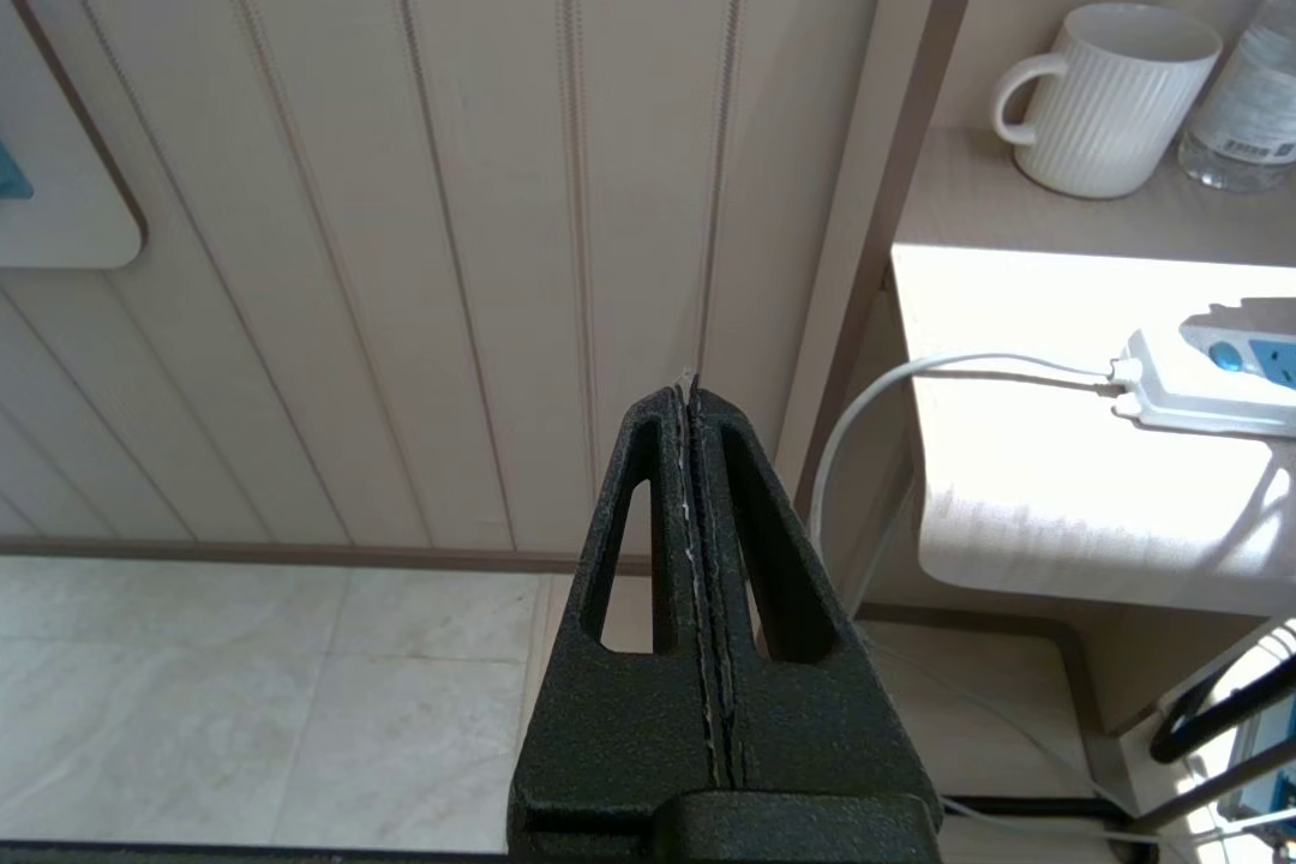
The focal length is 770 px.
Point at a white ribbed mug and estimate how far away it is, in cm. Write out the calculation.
Location: (1122, 70)
Edges: (1038, 55), (1174, 134)
Size in the image = sqrt((1174 - 1038)**2 + (134 - 55)**2) = 157 px
True size ~ 9.5 cm
Distance = focal length * true size / size in the image = 770 * 9.5 / 157 = 46.6 cm
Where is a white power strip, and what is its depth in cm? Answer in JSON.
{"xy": [1213, 379], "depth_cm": 35.6}
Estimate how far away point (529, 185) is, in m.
0.626
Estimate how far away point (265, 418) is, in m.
0.850
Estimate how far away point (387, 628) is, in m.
1.009
